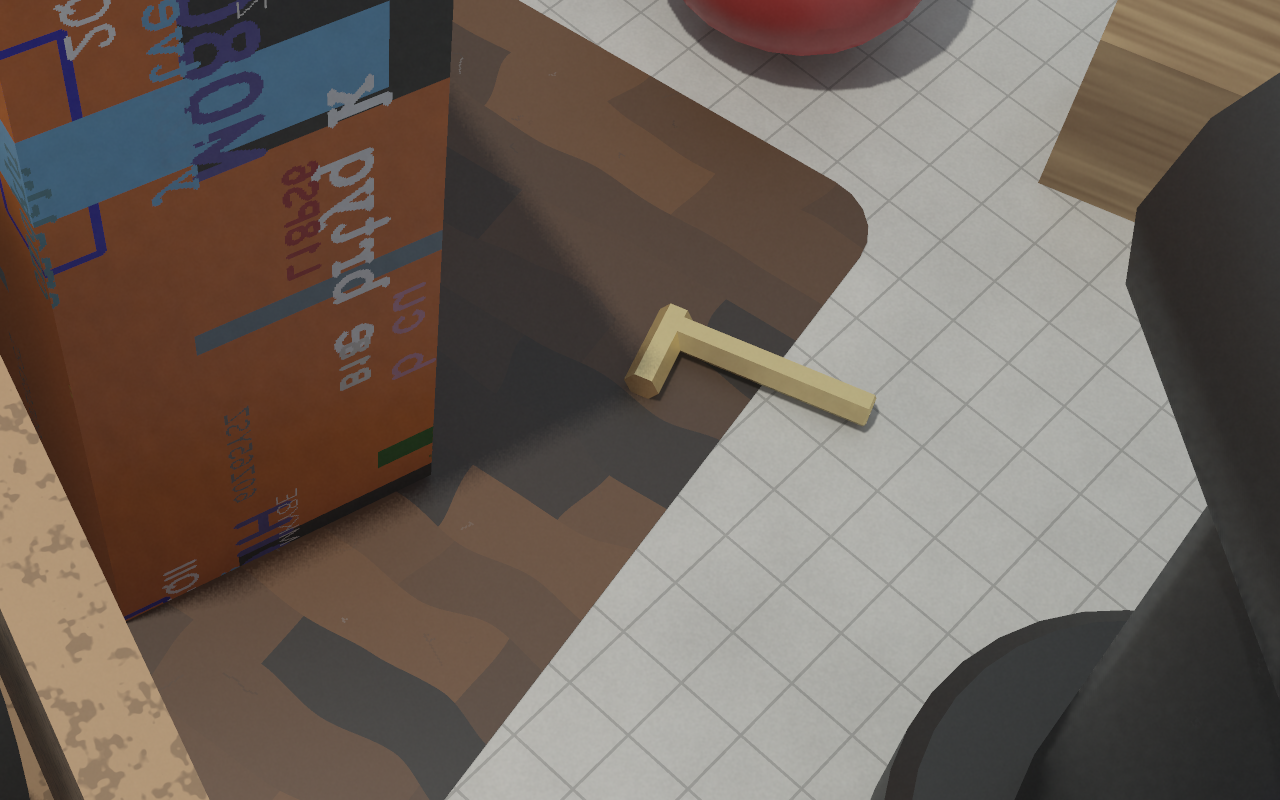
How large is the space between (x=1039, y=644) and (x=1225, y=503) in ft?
0.426

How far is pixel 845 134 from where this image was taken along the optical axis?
46.4 cm

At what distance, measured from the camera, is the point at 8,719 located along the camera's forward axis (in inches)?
10.39

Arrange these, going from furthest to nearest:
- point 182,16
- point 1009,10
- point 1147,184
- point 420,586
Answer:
point 1009,10 → point 1147,184 → point 420,586 → point 182,16

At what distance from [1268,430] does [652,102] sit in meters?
0.259

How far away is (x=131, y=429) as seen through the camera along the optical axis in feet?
1.088

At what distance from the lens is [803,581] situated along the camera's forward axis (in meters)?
0.402

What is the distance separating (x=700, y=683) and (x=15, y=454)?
162 millimetres

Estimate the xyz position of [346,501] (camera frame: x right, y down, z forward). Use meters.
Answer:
(-0.056, 0.019, 0.393)

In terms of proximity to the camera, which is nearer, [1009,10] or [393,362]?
[393,362]

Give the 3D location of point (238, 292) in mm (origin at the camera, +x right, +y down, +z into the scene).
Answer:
(-62, -17, 319)

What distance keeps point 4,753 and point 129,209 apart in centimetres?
7.6

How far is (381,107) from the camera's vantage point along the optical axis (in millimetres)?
302

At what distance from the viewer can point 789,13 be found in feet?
1.440

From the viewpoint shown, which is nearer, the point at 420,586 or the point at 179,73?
the point at 179,73

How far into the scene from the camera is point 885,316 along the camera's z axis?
438 millimetres

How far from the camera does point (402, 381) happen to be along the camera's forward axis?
36.9cm
